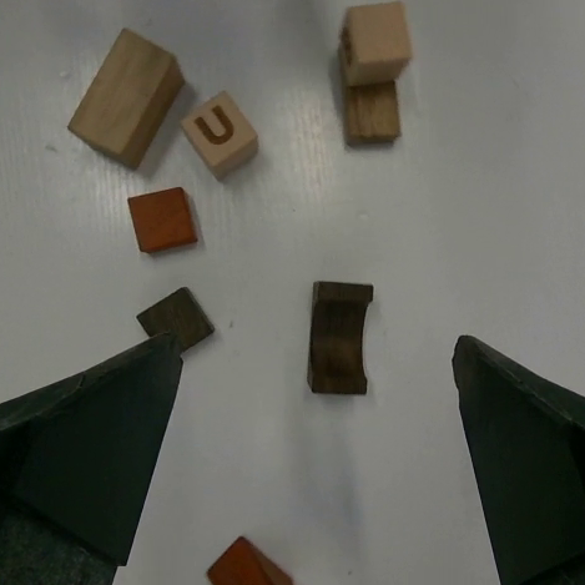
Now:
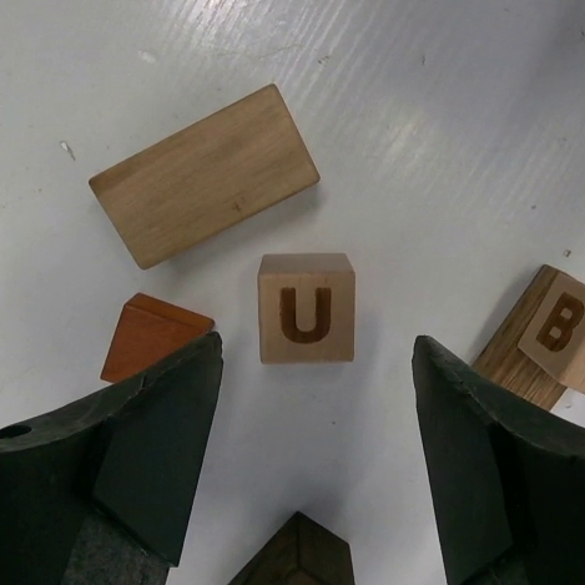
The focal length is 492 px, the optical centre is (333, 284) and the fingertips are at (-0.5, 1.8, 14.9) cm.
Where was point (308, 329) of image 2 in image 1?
[222, 133]
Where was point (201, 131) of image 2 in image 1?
[106, 70]
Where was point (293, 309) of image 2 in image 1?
[208, 129]
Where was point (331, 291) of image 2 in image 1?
[220, 106]
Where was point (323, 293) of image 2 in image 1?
[217, 109]
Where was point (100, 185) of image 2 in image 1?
[73, 125]
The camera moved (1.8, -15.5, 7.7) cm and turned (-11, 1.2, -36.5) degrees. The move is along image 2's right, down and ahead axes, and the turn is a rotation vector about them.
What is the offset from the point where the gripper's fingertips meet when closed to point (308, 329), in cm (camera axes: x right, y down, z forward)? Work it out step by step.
Match in image 1: (222, 133)
Lens distortion: small
With the camera's turn undone = (222, 133) rotated by (11, -1.2, 36.5) degrees = (355, -18)
Shift in y = -18 - 329 = -347 px
Pixels from centre = -18 - 284 = -302 px
Depth = (focal length * move down - pixels from centre * move ahead) / shift = (492 * (-15.5) - (-302) * 7.7) / (-347) = (-7626 - (-2325.4)) / (-347) = -5300.6 / (-347) = 15.3 cm
Right of the camera = (x - centre x) * depth / focal length = (308 - 333) * 15.3 / 492 = -0.8 cm
Down from the camera = (y - centre y) * depth / focal length = (329 - 284) * 15.3 / 492 = 1.4 cm
Offset = (right, down, depth) - fingertips = (-0.8, 1.4, 15.3) - (-0.5, 1.8, 14.9) = (-0.3, -0.4, 0.4) cm
Would the fingertips close on that exact spot? maybe
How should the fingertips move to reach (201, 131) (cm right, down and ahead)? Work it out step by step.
Match in image 1: (106, 70)
Lens distortion: small
With the camera's turn undone = (106, 70) rotated by (11, -1.2, 36.5) degrees = (291, -167)
Shift in y = -167 - 131 = -298 px
Pixels from centre = -167 - 284 = -451 px
Depth = (focal length * move down - pixels from centre * move ahead) / shift = (492 * (-15.5) - (-451) * 7.7) / (-298) = (-7626 - (-3472.7)) / (-298) = -4153.3 / (-298) = 13.9 cm
Right of the camera = (x - centre x) * depth / focal length = (201 - 333) * 13.9 / 492 = -3.7 cm
Down from the camera = (y - centre y) * depth / focal length = (131 - 284) * 13.9 / 492 = -4.3 cm
Offset = (right, down, depth) - fingertips = (-3.7, -4.3, 13.9) - (-0.5, 1.8, 14.9) = (-3.2, -6.1, -1.0) cm
Would the fingertips close on that exact spot? no
